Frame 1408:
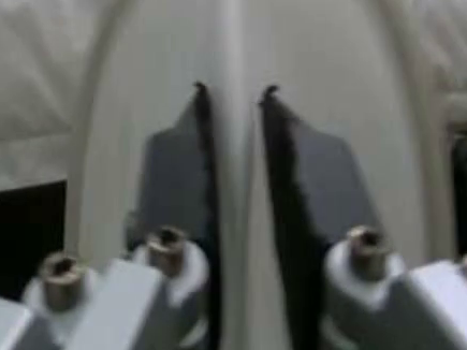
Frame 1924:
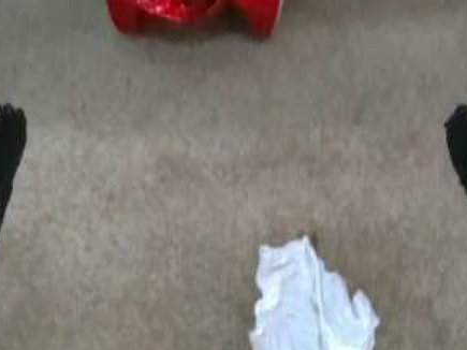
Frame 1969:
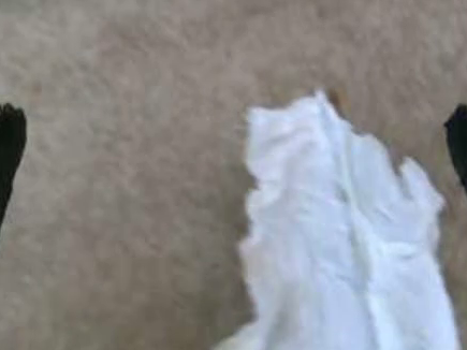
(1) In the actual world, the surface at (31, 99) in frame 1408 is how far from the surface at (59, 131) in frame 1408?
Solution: 4.0cm
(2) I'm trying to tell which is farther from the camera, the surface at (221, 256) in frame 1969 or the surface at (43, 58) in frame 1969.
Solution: the surface at (43, 58) in frame 1969
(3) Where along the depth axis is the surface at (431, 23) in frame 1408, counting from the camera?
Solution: 82.0cm
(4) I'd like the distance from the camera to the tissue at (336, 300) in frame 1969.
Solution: 17.6cm
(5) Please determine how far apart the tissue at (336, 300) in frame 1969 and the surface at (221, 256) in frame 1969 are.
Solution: 4.6cm
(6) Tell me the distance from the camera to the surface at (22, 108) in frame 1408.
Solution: 50.5cm
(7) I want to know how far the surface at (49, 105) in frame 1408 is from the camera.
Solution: 51.8cm
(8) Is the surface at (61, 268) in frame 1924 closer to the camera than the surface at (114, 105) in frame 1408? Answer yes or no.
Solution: no
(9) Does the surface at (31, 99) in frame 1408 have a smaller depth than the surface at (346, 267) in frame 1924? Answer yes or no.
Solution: no
